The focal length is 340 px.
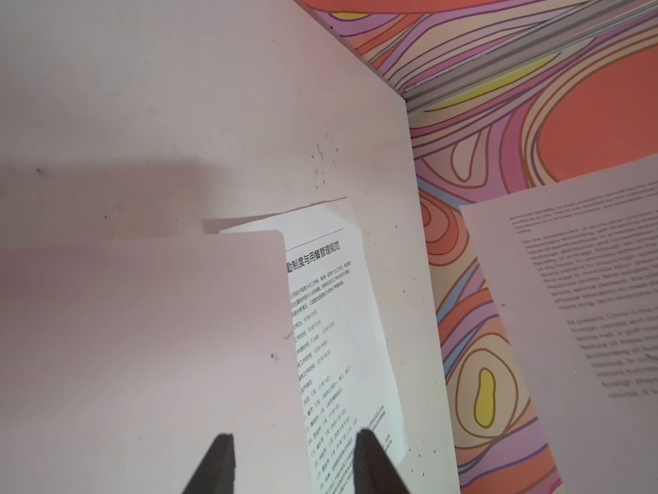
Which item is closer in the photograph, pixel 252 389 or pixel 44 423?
pixel 44 423

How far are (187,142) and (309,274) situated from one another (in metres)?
0.151

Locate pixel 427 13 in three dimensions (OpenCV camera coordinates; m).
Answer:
(0.128, -0.293, 0.491)

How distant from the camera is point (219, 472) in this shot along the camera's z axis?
73mm

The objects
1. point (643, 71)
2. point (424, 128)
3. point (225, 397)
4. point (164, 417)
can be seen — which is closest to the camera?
point (164, 417)

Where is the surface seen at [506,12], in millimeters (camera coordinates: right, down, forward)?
(244, -306, 526)

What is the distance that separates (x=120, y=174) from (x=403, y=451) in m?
0.414

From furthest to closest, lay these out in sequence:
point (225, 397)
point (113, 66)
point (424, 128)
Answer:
point (424, 128), point (113, 66), point (225, 397)

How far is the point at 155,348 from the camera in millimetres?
133

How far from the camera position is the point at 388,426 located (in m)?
0.399

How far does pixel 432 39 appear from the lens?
54.5 centimetres

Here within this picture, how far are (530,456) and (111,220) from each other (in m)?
0.677

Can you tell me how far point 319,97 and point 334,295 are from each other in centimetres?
20.5

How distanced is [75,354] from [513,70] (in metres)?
0.698

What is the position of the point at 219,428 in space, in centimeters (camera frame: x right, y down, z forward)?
(-5.0, 7.7, 14.9)

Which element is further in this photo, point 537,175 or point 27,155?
point 537,175

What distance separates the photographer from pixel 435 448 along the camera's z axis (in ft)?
1.670

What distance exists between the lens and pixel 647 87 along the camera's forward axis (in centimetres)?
52.5

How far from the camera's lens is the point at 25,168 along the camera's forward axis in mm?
147

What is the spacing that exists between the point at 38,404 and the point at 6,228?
8.3 cm

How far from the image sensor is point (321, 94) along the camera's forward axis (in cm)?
39.2

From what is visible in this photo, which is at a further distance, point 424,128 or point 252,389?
point 424,128

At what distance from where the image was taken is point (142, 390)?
126mm
